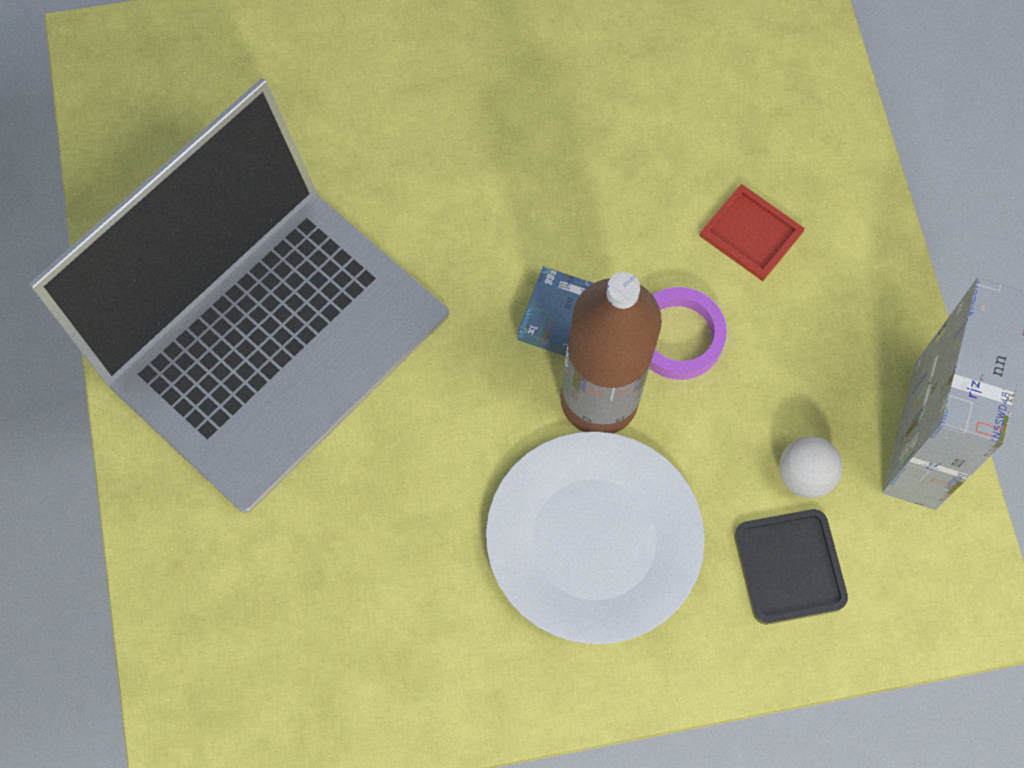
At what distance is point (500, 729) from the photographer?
166.1cm

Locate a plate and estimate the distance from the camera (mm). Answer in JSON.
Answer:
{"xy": [595, 537], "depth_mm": 1729}

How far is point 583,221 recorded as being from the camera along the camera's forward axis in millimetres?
1862

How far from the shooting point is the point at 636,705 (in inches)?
65.83

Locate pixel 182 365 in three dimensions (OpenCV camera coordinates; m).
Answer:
(-0.365, -0.020, 1.776)

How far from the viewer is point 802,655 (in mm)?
1694

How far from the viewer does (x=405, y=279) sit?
1819 millimetres

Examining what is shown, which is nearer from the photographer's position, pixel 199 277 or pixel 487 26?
pixel 199 277

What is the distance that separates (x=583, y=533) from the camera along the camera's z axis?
173.0 centimetres

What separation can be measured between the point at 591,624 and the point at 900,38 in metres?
1.736

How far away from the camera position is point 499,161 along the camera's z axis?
1.886 m

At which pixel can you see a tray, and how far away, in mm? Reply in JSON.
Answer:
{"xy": [790, 566], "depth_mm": 1723}

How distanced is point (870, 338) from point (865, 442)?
0.410 ft

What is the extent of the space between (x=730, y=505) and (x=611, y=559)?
0.145 meters

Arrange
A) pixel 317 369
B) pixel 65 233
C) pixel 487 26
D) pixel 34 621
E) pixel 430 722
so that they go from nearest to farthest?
pixel 430 722, pixel 317 369, pixel 487 26, pixel 34 621, pixel 65 233

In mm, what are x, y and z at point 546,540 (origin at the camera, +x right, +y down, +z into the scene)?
(37, 168, 1726)

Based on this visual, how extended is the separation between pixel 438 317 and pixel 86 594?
1.107 metres

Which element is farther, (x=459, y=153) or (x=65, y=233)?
(x=65, y=233)

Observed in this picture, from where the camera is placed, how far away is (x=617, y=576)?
1715mm
